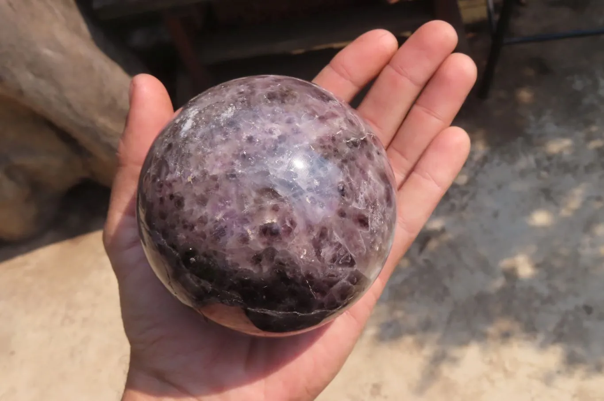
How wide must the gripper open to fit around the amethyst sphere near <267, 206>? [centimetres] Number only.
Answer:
10.3
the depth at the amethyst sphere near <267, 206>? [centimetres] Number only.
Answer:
32.0
